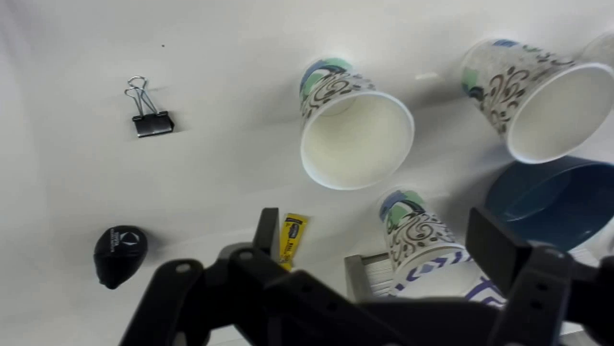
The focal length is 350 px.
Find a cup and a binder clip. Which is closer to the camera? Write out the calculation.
Cup: at (531, 92), depth ≈ 26.5 cm
Binder clip: at (154, 124), depth ≈ 34.0 cm
Depths: 26.5 < 34.0
Closer to the camera: cup
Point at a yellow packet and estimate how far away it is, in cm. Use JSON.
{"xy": [295, 221], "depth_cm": 46.1}
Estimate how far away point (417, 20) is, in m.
0.328
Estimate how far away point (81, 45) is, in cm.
29.8
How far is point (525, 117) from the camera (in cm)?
32.9
